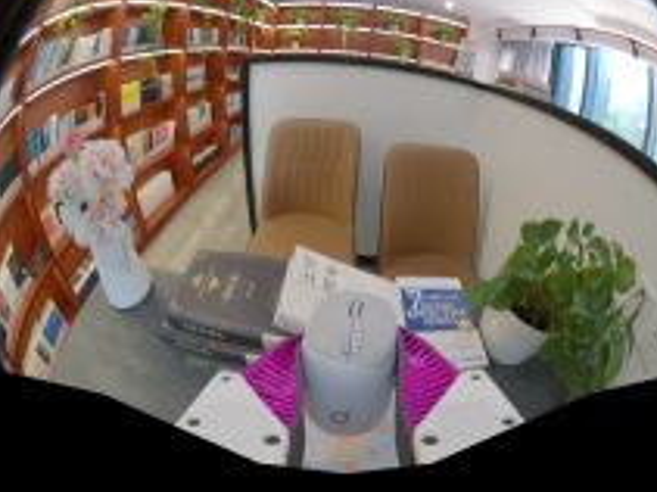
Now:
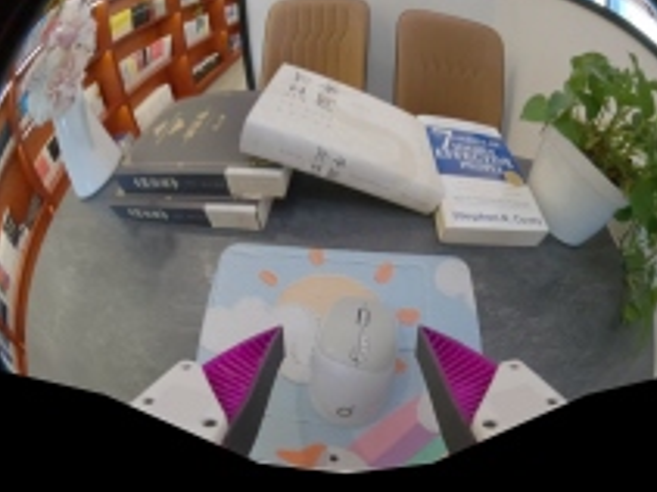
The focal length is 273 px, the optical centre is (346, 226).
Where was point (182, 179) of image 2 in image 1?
[227, 334]
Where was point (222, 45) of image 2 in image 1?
[221, 137]
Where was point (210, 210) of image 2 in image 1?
[249, 358]
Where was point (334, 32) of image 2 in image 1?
[329, 158]
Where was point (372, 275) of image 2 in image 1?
hidden
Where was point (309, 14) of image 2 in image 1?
[307, 137]
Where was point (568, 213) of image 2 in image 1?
[505, 348]
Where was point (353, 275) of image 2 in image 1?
hidden
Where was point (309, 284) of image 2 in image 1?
hidden
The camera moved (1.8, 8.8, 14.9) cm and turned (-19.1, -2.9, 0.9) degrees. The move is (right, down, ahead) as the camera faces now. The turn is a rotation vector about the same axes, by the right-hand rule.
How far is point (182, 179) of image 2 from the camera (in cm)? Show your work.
Same point in image 1: (227, 334)
Lens distortion: too large to triangulate
Depth by eye: about 25.0 cm
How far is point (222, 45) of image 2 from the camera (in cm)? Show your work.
Same point in image 1: (221, 137)
Lens distortion: too large to triangulate
Depth by eye: about 220.7 cm
